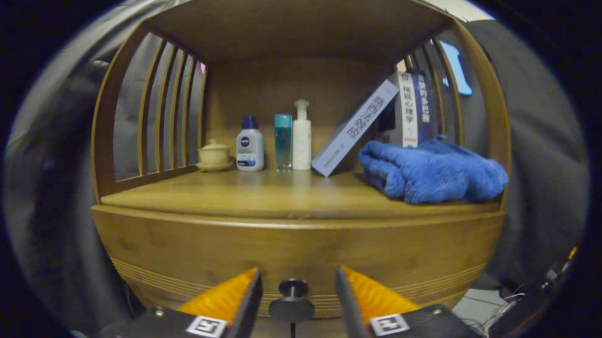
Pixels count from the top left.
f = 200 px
> How far into the scene is the counter near (272, 194), counting from the camera (inches)?
8.8 inches.
> Pixel (425, 181) and pixel (254, 181): how much farther off is the second one (inches)?
5.5 inches.
> Estimate the distance between the camera and the drawer near (297, 255). (in inches)
6.1 inches.
> Report the depth value at pixel (441, 247). (in inches)
6.2 inches.
> Give me the range from the camera to pixel (457, 242). (in inches)
6.2 inches.
> How far is pixel (301, 212) from me, looking through this camera (inches)?
6.5 inches.
> Are the camera and pixel (300, 48) more than 10 inches apart?
Yep.
